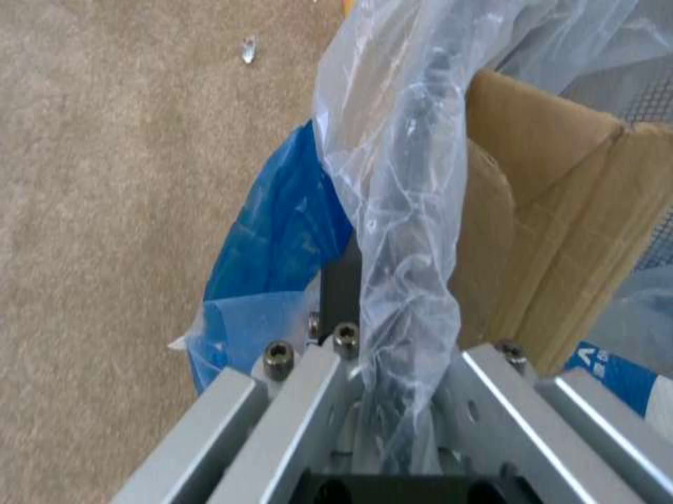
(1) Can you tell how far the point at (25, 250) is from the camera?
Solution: Approximately 0.390 meters.
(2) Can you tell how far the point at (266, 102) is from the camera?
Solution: Approximately 0.508 meters.
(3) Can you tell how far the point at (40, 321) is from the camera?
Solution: Approximately 0.370 meters.
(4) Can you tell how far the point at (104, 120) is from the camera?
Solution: Approximately 0.456 meters.
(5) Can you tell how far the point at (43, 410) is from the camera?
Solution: Approximately 0.345 meters.
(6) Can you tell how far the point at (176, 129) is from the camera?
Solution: Approximately 0.469 meters.
